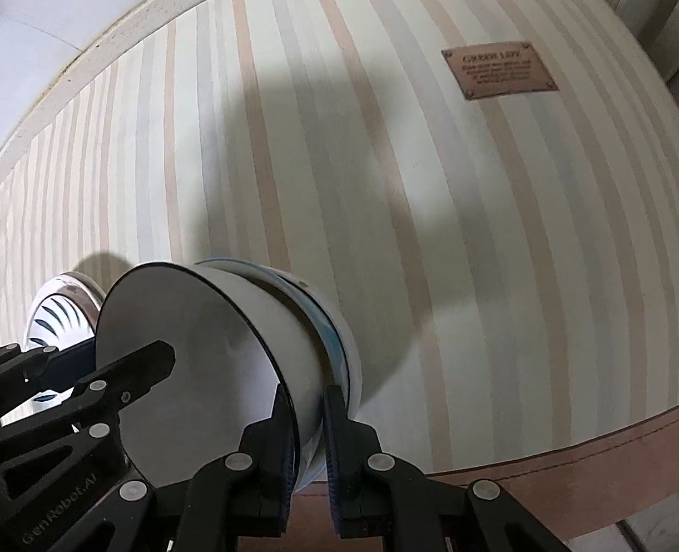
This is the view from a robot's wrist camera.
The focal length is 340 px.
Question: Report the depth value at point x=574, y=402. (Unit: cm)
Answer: 16.1 centimetres.

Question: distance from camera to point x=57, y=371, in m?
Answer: 0.115 metres.

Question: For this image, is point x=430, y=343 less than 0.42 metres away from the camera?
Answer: Yep.

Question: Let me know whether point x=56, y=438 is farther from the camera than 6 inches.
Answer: Nope.

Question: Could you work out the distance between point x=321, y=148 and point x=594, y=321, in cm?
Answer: 20.0 centimetres.

